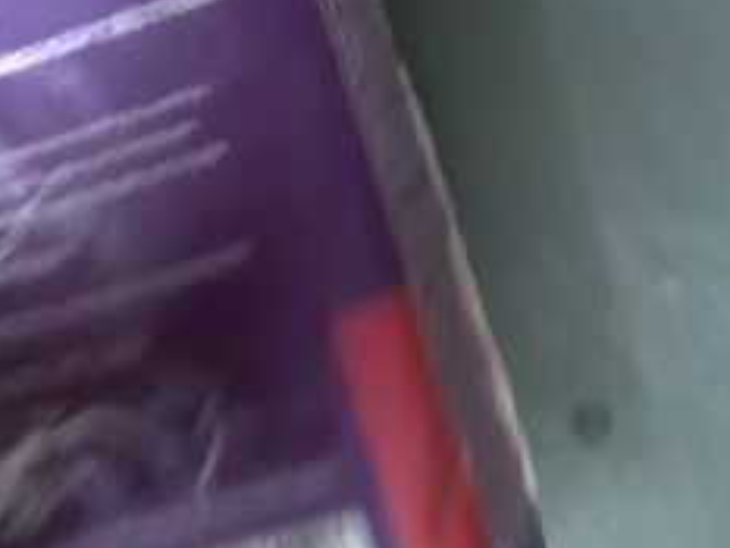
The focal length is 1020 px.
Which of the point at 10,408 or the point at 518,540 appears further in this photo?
the point at 518,540

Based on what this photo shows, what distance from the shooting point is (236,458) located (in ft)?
0.411

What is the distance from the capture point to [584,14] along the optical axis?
0.176 meters

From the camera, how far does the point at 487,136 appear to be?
17.9 centimetres

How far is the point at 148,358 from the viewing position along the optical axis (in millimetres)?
121

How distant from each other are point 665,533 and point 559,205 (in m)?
0.062

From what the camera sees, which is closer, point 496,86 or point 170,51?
point 170,51

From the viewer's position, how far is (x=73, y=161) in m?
0.116

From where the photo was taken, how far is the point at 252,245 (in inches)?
4.72

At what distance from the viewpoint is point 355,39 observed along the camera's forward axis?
0.403ft

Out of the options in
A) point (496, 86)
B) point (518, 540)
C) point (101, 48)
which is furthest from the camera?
point (496, 86)

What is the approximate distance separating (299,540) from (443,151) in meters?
0.077

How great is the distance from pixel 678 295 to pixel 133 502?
10.5 centimetres

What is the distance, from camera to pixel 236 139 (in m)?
0.117

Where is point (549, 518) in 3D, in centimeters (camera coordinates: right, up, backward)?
(3.2, -4.4, -19.1)

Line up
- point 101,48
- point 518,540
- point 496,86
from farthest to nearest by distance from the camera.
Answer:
1. point 496,86
2. point 518,540
3. point 101,48

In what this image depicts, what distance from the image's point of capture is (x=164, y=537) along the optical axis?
127mm

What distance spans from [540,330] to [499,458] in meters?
0.043

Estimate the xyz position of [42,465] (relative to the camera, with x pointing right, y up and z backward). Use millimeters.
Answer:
(-40, -23, -123)

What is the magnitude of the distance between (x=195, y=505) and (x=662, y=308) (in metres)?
0.096

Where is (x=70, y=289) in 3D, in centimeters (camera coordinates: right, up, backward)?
(-3.5, -0.2, -11.9)

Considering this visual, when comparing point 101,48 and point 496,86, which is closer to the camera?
point 101,48

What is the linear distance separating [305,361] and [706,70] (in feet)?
0.315
